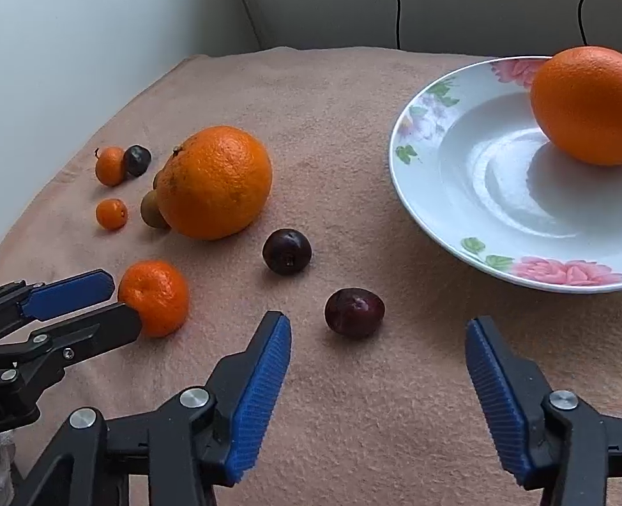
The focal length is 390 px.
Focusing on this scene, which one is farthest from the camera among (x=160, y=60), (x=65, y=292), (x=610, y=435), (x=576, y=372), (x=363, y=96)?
(x=160, y=60)

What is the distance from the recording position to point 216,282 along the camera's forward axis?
0.705 ft

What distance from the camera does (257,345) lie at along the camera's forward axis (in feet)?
0.330

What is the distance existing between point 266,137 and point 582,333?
246 mm

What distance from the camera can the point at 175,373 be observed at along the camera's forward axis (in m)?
0.186

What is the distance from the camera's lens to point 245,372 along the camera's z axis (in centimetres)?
9.0

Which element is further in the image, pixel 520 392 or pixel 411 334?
pixel 411 334

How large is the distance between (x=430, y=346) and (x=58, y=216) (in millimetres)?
361

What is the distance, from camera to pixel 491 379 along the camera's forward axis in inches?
3.31

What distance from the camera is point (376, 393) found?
14.7 centimetres

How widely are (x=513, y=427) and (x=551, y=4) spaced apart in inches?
16.89

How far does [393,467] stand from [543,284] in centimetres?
8.6

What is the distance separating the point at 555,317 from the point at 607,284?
0.034m

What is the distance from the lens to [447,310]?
161mm

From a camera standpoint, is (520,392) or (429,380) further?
(429,380)

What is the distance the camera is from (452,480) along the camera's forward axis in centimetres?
11.7

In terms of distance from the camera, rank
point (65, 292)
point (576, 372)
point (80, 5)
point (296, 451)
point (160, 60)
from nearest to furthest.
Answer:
point (576, 372)
point (296, 451)
point (65, 292)
point (80, 5)
point (160, 60)

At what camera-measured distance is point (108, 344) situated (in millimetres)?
153

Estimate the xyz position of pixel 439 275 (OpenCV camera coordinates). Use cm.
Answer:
(5.9, 1.1, 17.4)

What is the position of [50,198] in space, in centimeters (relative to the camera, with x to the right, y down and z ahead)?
(-29.4, -5.3, 36.7)

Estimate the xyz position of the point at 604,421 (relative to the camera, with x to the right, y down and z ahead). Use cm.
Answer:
(5.7, 3.7, 5.8)

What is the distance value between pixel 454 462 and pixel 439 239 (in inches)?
3.40
